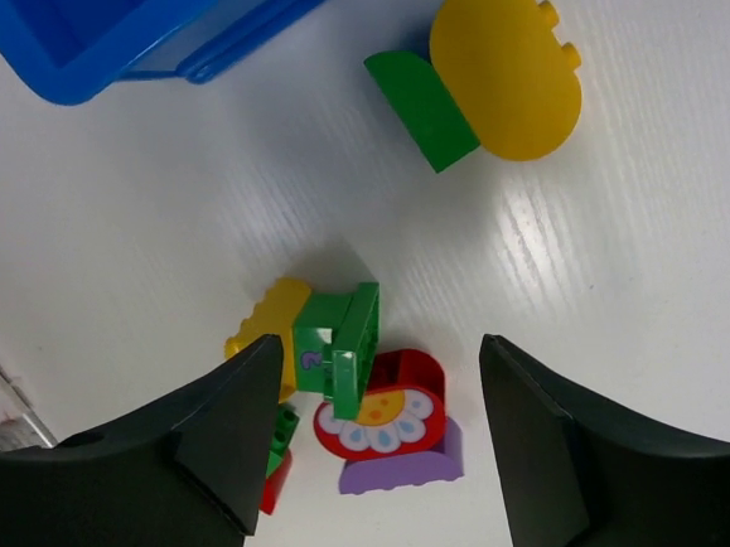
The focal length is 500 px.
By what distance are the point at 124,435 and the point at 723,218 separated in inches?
9.04

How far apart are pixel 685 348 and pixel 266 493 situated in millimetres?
216

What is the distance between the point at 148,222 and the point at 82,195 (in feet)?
0.11

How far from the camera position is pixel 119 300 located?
26.0cm

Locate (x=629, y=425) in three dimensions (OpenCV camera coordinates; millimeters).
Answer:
(44, 25, 79)

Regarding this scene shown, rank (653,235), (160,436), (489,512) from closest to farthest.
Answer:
1. (160,436)
2. (653,235)
3. (489,512)

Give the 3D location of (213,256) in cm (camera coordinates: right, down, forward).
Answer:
(-7.3, -0.8, 24.2)

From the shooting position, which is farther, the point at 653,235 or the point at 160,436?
the point at 653,235

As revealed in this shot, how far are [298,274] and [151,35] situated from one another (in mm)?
128

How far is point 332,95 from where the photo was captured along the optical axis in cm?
20.7

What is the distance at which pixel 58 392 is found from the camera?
0.950 ft

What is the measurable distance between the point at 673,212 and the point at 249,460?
0.19m

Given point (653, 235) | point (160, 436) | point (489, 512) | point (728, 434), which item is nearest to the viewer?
point (160, 436)

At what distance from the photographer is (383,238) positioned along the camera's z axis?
0.743 ft

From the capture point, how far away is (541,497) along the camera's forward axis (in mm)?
93

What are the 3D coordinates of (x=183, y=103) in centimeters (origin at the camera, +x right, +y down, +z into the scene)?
(-7.8, -7.3, 21.8)

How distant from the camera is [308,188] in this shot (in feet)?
0.73

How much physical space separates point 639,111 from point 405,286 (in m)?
0.12

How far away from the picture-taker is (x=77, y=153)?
23.3 centimetres

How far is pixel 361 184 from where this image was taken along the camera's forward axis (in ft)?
0.72

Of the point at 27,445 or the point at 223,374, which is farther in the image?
the point at 27,445

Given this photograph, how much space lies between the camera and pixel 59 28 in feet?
0.48

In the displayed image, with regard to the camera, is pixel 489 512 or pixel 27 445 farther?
pixel 27 445
